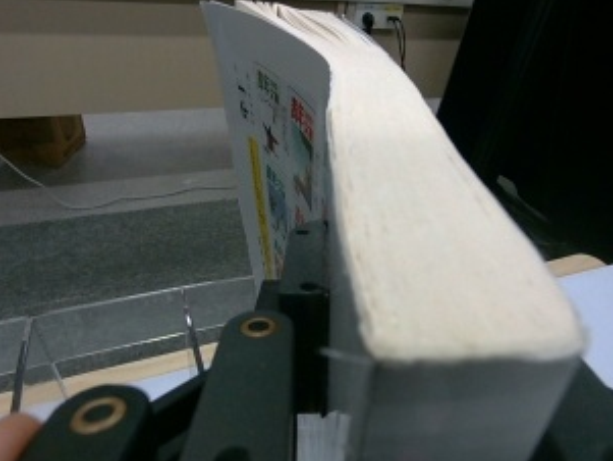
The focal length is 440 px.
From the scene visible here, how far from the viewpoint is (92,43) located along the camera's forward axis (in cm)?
121.5

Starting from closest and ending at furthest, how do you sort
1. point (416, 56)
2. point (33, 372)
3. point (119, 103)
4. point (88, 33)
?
1. point (33, 372)
2. point (88, 33)
3. point (119, 103)
4. point (416, 56)

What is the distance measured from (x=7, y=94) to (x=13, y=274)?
49.4 cm

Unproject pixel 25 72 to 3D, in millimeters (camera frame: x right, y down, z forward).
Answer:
(-753, -425, 1212)

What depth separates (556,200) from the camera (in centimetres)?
135.7

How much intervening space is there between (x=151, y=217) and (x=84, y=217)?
20.9cm

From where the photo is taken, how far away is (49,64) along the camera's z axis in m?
1.22

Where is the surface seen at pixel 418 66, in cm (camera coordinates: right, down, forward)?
(41.0, -59.9, 158.3)

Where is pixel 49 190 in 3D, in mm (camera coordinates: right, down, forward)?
(-886, -138, 1566)

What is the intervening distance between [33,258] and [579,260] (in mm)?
1381

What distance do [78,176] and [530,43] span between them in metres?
1.56

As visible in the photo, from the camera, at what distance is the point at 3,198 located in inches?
59.45

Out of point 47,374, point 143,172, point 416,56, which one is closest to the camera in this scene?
point 47,374

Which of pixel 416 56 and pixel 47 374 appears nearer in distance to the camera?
pixel 47 374

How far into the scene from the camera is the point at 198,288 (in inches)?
10.45

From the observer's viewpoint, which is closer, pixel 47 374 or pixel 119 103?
pixel 47 374

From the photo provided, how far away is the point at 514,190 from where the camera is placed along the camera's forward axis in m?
1.53

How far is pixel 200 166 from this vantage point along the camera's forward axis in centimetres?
178.3

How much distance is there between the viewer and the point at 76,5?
1140mm

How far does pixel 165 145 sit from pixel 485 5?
1.31 m

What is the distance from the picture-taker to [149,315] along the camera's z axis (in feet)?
0.86

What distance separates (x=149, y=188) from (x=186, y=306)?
1.48 m

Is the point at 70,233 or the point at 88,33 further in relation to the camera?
the point at 70,233
